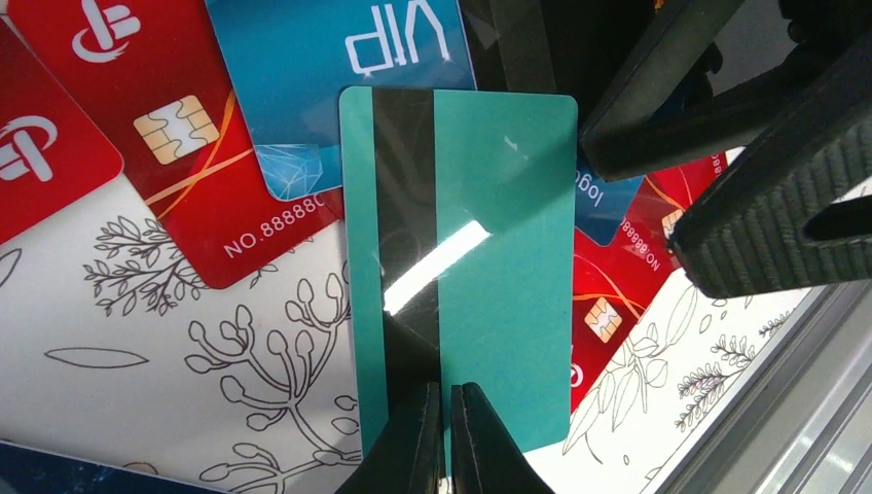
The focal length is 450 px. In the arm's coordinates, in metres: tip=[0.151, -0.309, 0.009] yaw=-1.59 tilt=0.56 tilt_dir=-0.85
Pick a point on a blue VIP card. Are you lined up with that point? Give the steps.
Blue VIP card: at (303, 48)
Where the gripper would land: (440, 401)
Error right in the image ≈ -0.027 m
Error up in the image ≈ 0.070 m
Image right, in the arm's axes = (cos(yaw), sin(yaw)) = (cos(-1.59), sin(-1.59)) = (-0.019, -1.000)
Image up, in the arm's axes = (-sin(yaw), cos(yaw)) = (1.000, -0.019)
Move = error right * image right + error up * image up = -0.027 * (-0.019, -1.000) + 0.070 * (1.000, -0.019) = (0.071, 0.026) m
Goal = tip + move = (0.151, -0.309) + (0.071, 0.026) = (0.222, -0.283) m
Length of the move = sqrt(0.071^2 + 0.026^2) = 0.076 m
Lined up (within 0.02 m)? 0.076 >= 0.02, so no
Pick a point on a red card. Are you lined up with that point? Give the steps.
Red card: at (132, 56)
Where the gripper would land: (440, 401)
Error right in the image ≈ -0.054 m
Error up in the image ≈ 0.067 m
Image right, in the arm's axes = (cos(yaw), sin(yaw)) = (cos(-1.59), sin(-1.59)) = (-0.019, -1.000)
Image up, in the arm's axes = (-sin(yaw), cos(yaw)) = (1.000, -0.019)
Move = error right * image right + error up * image up = -0.054 * (-0.019, -1.000) + 0.067 * (1.000, -0.019) = (0.068, 0.053) m
Goal = tip + move = (0.151, -0.309) + (0.068, 0.053) = (0.219, -0.256) m
Length of the move = sqrt(0.068^2 + 0.053^2) = 0.086 m
Lined up (within 0.02 m)? 0.086 >= 0.02, so no
